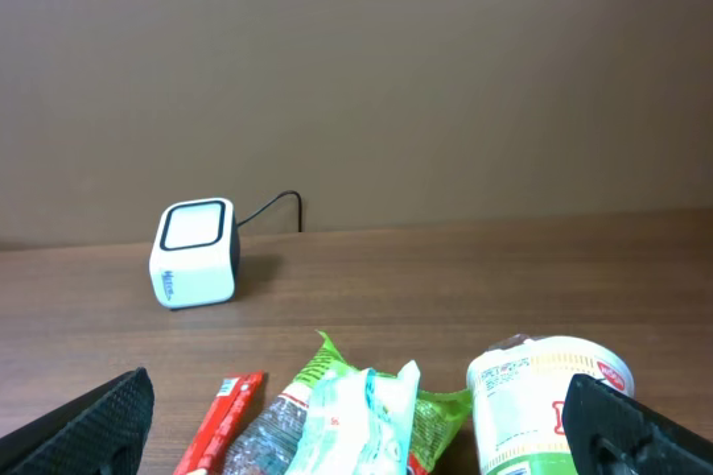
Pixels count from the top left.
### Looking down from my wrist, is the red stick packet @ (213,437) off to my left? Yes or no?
yes

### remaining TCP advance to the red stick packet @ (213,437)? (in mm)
I'd say 131mm.

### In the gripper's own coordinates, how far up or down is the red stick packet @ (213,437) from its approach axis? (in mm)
It's 170mm down.

